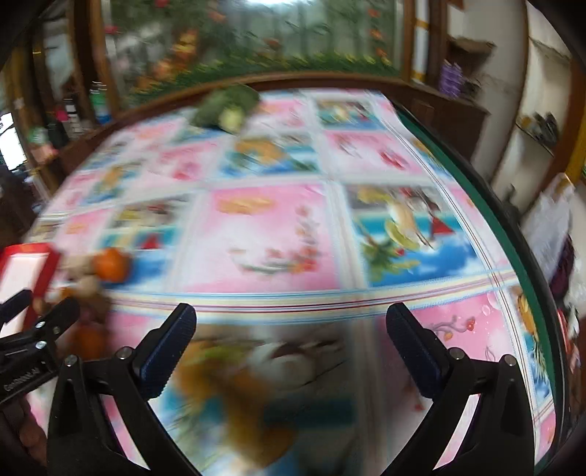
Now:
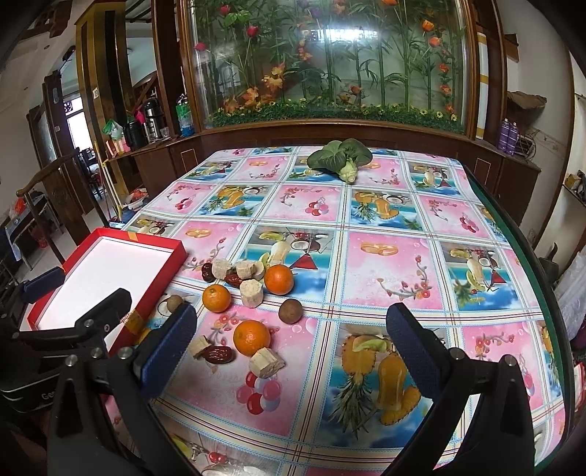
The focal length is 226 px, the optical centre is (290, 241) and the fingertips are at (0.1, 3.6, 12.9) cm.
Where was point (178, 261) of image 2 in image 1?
[51, 265]
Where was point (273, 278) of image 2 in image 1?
[101, 267]
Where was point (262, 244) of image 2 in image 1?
[117, 228]
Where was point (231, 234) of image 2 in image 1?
[98, 222]
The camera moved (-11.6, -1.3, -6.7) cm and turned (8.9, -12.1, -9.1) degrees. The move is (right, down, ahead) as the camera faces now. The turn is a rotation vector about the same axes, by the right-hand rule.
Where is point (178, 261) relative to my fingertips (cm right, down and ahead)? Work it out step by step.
Match in image 1: (51, 265)
Lens distortion: too large to triangulate
Estimated depth: about 29.5 cm
Right of the camera: about -16.1 cm
Down from the camera: about 2.9 cm
From the fingertips = (right, down, depth) - fingertips = (-16.1, 2.9, 29.5) - (0.1, 3.6, 12.9) = (-16.2, -0.7, 16.6) cm
Between the fingers? no
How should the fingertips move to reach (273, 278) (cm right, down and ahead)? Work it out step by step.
Match in image 1: (101, 267)
Lens distortion: too large to triangulate
Estimated depth: about 24.1 cm
Right of the camera = (x - centre x) * depth / focal length = (273 - 290) * 24.1 / 226 = -1.8 cm
Down from the camera = (y - centre y) * depth / focal length = (278 - 241) * 24.1 / 226 = 3.9 cm
From the fingertips = (right, down, depth) - fingertips = (-1.8, 3.9, 24.1) - (0.1, 3.6, 12.9) = (-1.9, 0.3, 11.2) cm
Between the fingers? no
